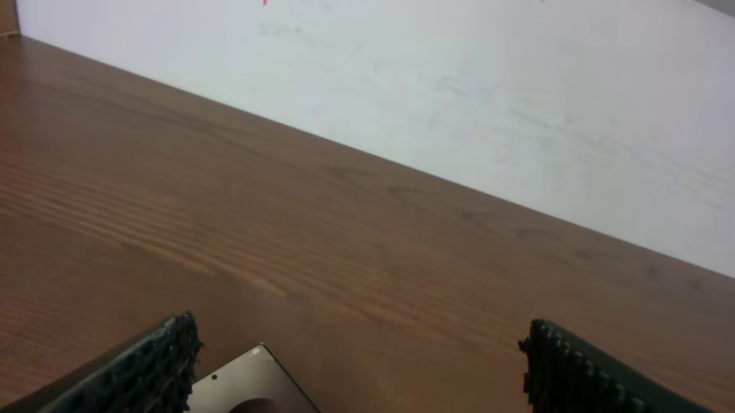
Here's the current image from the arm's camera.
<question>Which is further off, point 248,383 or the white wall at pixel 482,79?</question>
<answer>the white wall at pixel 482,79</answer>
<question>How much distance separates the camera from point 93,116?</question>
<answer>~43.4 cm</answer>
<question>Give the 3D distance separating point 260,291 and point 704,263.</question>
<answer>~85.1 cm</answer>
